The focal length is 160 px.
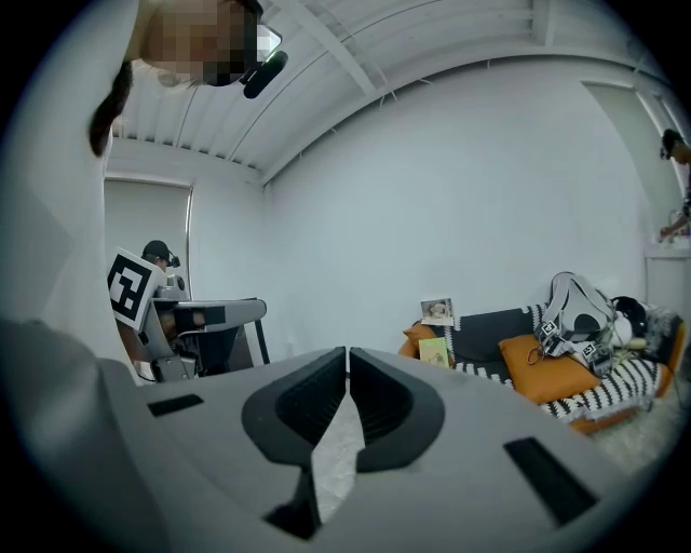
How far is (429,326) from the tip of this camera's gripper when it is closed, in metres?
1.104

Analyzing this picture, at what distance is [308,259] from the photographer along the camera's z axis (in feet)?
6.014

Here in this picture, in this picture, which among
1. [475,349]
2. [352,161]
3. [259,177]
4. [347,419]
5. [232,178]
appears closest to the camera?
[475,349]

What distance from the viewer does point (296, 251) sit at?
1954 millimetres

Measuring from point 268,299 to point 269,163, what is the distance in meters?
2.022

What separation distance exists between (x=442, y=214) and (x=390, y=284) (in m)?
0.656

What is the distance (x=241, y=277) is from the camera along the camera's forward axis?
6.077 feet

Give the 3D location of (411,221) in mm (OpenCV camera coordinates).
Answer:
(501, -373, 1160)

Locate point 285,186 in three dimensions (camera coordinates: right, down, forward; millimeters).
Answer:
(-855, -1211, 2102)

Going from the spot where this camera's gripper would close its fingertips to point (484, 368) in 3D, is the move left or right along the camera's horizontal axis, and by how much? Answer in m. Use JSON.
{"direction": "right", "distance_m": 0.841}

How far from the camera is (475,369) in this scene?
0.748 meters

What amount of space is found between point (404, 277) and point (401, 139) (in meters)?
1.184

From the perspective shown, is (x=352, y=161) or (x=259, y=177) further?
(x=259, y=177)

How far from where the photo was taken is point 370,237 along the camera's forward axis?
4.496ft

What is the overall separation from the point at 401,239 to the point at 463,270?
50.8cm

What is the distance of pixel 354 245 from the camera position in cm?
146.6

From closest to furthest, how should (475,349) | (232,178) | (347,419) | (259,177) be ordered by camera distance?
(475,349) → (347,419) → (232,178) → (259,177)

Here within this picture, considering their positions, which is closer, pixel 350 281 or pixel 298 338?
pixel 350 281

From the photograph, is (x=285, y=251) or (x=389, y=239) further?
(x=285, y=251)

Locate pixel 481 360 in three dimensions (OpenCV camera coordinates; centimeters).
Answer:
(85.3, 56.1, 78.1)

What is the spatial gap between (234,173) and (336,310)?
7.893 feet

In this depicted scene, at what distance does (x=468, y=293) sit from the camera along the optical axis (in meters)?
0.945

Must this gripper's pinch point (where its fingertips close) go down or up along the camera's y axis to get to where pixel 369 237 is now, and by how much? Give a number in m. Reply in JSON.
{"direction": "up", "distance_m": 0.347}

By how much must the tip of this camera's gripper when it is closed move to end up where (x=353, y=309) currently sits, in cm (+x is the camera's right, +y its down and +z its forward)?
(8.1, 30.2, 139.0)

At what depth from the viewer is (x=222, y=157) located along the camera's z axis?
172.2cm

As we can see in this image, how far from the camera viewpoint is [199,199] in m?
1.512

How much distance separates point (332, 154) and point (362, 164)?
0.476 m
